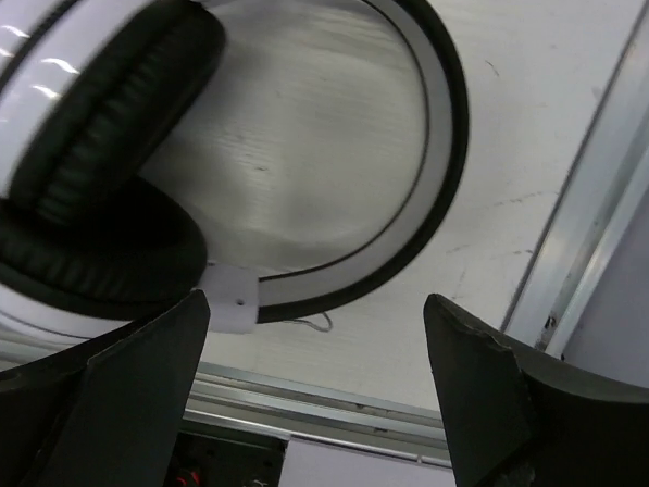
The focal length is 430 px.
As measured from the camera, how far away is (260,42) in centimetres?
19.3

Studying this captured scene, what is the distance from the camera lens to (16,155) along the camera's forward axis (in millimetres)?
123

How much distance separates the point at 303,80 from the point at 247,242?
88 millimetres

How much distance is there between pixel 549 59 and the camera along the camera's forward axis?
0.613 ft

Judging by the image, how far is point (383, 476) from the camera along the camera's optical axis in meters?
0.292

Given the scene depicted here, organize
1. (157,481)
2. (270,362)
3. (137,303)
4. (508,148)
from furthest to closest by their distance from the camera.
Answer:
(270,362) > (508,148) > (137,303) > (157,481)

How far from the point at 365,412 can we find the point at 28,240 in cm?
22.2

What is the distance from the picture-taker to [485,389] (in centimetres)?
9.0

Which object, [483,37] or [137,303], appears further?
[483,37]

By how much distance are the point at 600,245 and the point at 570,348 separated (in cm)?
7.3

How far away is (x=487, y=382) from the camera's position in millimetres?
88

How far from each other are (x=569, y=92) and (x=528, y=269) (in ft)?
0.295

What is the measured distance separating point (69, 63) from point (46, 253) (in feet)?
0.196

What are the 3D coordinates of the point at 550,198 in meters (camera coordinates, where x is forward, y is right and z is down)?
(0.211, 0.114, -0.023)

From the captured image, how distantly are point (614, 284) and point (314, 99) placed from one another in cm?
19.5

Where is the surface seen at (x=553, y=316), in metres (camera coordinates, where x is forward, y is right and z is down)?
(0.251, 0.138, 0.044)

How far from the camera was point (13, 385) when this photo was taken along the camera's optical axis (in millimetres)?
66

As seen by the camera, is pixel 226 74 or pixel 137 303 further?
pixel 226 74

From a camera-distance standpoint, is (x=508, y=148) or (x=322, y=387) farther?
(x=322, y=387)

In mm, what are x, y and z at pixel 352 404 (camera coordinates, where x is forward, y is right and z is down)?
(280, 19, 108)

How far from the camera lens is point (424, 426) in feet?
0.949

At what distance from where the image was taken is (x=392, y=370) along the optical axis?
25.8 cm

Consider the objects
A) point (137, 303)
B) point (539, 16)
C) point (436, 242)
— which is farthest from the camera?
point (436, 242)
